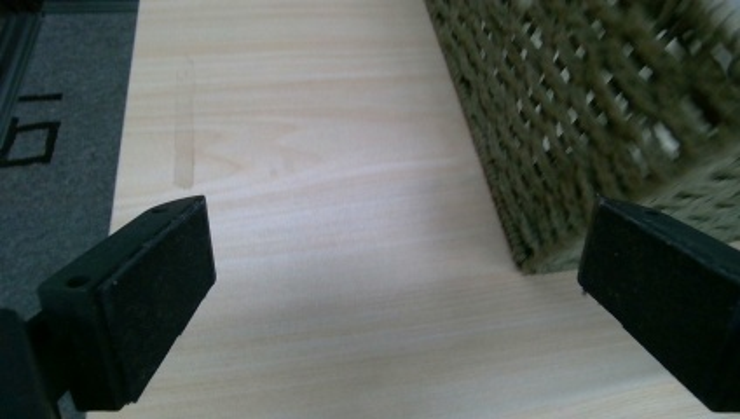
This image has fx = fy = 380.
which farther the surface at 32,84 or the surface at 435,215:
the surface at 32,84
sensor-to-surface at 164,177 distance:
7 inches
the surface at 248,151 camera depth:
8 inches
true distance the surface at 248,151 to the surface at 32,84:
45 inches
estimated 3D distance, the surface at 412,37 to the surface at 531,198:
6 inches
